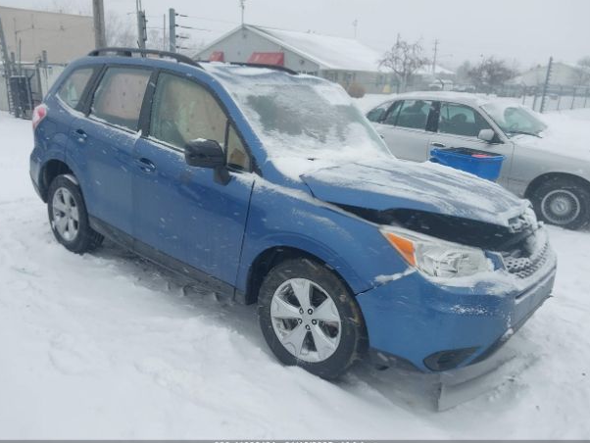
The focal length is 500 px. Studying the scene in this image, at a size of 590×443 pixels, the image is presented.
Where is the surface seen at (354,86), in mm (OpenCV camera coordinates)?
(4499, -10227, 37573)

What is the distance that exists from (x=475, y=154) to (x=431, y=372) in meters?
3.73

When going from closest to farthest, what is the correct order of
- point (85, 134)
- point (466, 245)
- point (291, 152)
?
point (466, 245) < point (291, 152) < point (85, 134)

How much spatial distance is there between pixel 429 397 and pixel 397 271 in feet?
3.37

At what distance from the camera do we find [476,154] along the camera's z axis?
5825 millimetres

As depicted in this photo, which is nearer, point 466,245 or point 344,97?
point 466,245

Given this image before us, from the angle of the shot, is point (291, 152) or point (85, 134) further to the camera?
point (85, 134)

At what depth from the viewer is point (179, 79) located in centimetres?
380

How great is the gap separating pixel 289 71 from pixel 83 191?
6.94 ft

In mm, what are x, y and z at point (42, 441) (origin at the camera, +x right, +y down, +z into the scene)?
(-1211, 1055, 2401)

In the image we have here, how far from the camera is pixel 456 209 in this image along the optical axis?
2817 millimetres

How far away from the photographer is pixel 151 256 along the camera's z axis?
3.91 metres

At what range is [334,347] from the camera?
9.60 ft

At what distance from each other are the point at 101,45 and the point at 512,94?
29015mm

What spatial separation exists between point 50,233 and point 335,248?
370 centimetres

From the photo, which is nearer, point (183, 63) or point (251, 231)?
point (251, 231)

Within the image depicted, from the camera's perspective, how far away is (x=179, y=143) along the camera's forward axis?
3.69 meters

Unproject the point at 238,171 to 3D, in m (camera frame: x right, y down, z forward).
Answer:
(-0.37, -0.33, 3.29)

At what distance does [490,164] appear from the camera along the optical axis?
18.1ft

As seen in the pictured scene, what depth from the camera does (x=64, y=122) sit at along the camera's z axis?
4611 millimetres

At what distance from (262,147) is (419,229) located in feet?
3.87

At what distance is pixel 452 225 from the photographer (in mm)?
2745

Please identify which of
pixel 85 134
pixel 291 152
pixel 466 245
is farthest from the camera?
pixel 85 134
